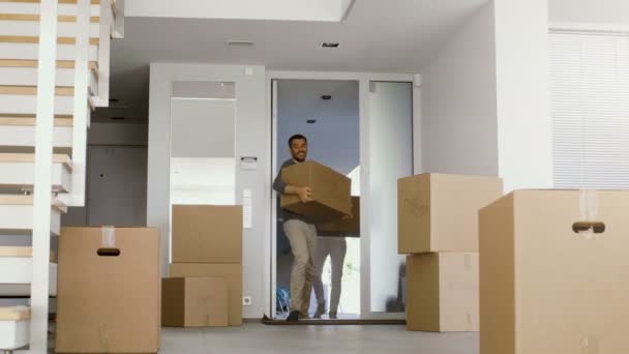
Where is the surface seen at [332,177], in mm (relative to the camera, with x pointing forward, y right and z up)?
(6559, 125, -4)

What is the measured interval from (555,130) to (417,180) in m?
1.57

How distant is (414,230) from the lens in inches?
207

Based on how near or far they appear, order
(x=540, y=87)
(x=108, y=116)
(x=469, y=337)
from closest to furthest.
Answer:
(x=469, y=337) < (x=540, y=87) < (x=108, y=116)

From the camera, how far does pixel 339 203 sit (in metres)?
6.71

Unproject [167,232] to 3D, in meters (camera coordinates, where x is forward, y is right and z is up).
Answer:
(7.25, -1.13, -0.42)

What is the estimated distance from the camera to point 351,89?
25.5 ft

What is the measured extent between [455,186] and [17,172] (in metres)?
2.42

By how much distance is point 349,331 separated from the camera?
5219mm

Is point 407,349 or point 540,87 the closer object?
point 407,349

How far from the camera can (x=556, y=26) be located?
6379 mm

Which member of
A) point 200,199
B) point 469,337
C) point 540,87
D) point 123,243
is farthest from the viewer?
point 200,199

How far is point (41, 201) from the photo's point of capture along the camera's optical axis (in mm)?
3320

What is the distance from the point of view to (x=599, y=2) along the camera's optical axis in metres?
6.05

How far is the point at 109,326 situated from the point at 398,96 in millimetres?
4519

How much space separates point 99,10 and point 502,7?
2.42 metres

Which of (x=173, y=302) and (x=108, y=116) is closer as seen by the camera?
(x=173, y=302)

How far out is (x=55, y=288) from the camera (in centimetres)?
361

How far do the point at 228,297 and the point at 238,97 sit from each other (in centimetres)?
176

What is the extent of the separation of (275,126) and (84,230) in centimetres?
403

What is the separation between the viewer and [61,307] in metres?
3.61

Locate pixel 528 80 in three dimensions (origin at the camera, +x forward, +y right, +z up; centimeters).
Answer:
(575, 129, 59)
